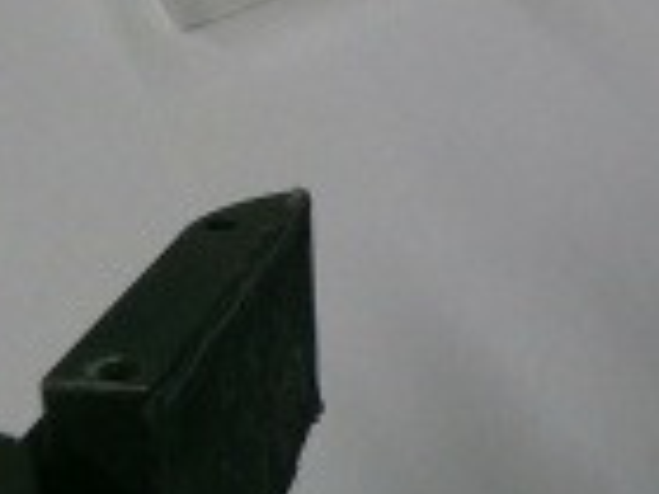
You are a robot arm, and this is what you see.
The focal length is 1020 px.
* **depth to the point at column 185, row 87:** 20.2 centimetres
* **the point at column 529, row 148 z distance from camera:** 17.0 centimetres
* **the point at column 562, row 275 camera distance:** 15.4 centimetres
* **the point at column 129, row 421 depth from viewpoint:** 7.1 centimetres
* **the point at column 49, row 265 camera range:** 18.5 centimetres
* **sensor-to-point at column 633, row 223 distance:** 15.5 centimetres
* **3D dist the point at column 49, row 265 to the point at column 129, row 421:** 11.9 centimetres
